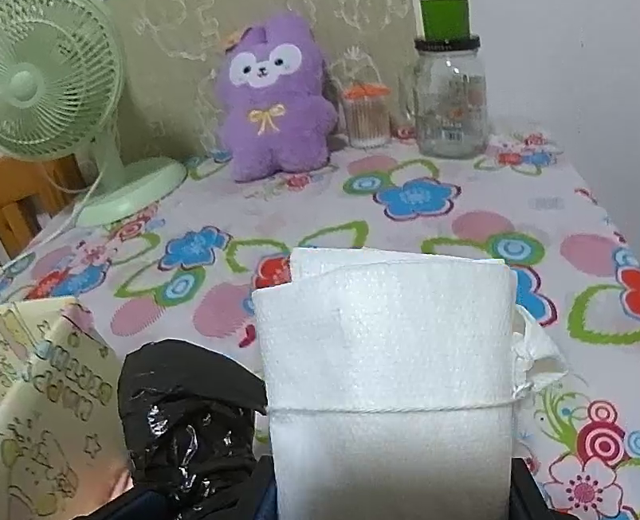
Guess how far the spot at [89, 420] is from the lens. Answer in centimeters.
Approx. 23.0 cm
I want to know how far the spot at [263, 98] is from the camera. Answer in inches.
Approx. 21.8 in
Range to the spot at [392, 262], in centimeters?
Approx. 10.4 cm
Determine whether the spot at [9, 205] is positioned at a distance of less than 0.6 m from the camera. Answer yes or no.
No
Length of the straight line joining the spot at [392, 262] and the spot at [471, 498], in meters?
Approx. 0.053 m
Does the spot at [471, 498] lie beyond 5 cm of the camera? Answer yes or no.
Yes
